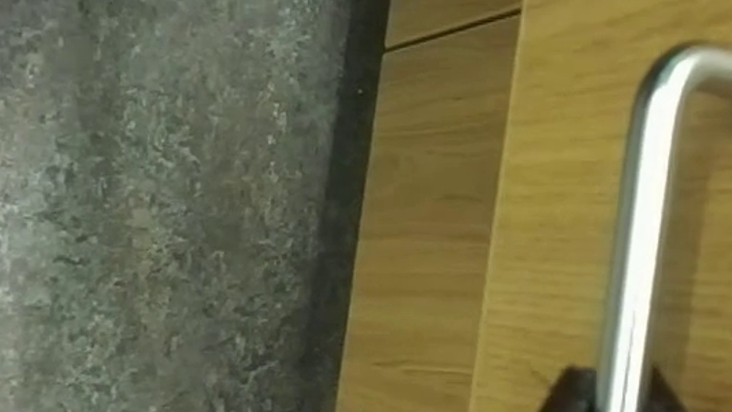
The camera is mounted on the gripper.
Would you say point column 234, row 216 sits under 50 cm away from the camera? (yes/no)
No

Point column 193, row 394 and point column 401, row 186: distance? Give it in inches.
10.4 in

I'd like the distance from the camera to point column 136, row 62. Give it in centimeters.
85.7 cm

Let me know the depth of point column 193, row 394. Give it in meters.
0.864 m

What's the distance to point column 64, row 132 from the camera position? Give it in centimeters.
82.9 cm

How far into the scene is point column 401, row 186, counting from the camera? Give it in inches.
30.9 in

